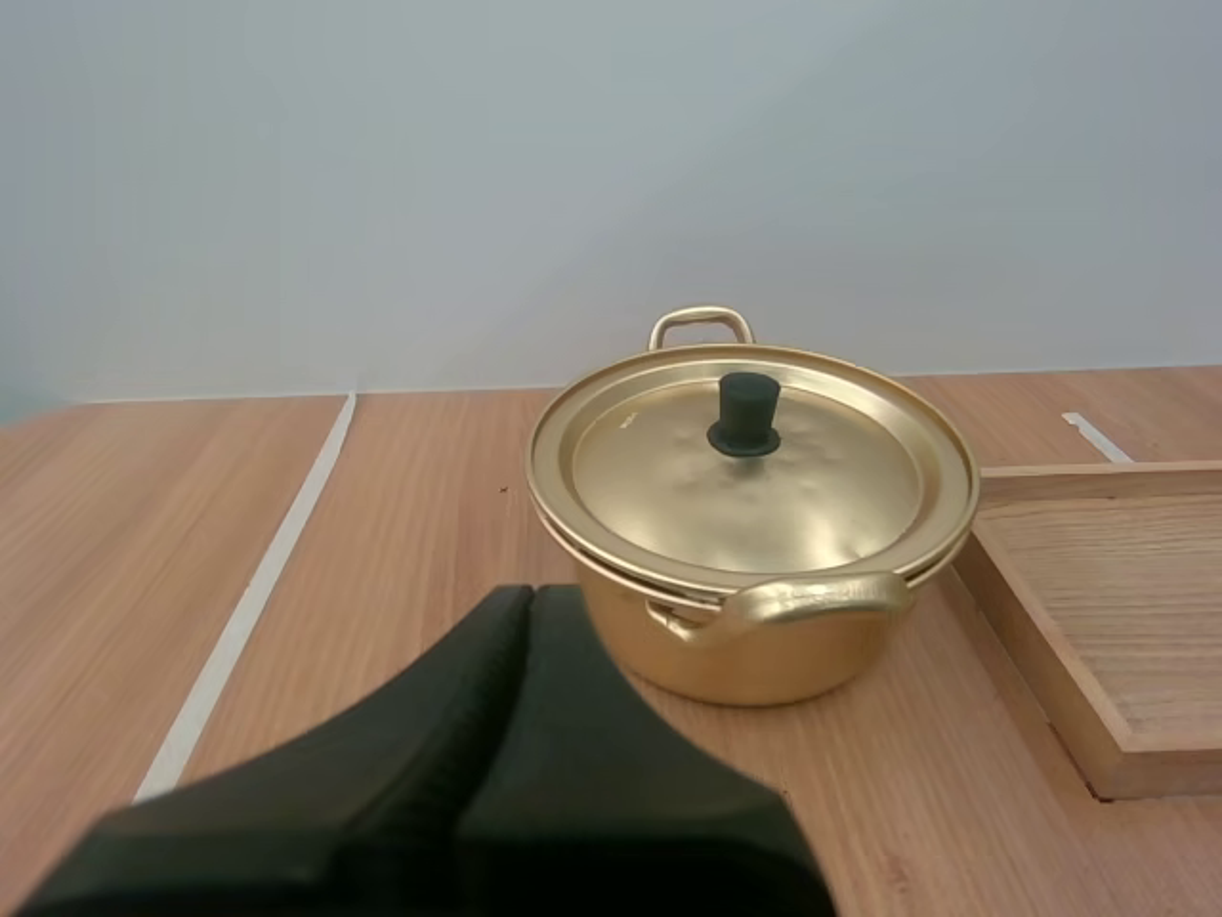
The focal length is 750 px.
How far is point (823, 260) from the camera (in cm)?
46.1
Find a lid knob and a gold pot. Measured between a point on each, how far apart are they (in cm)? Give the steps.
Lid knob: at (739, 434), depth ~ 27.7 cm
Gold pot: at (753, 501), depth ~ 25.7 cm
Gap in the image plane ~ 2.4 cm
Depth gap = 27.7 - 25.7 = 2.0 cm
Total distance = sqrt(gap in the image plane**2 + depth gap**2) = sqrt(2.4**2 + 2.0**2) = 3.1 cm
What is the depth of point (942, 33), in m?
0.395
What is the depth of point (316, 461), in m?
0.421
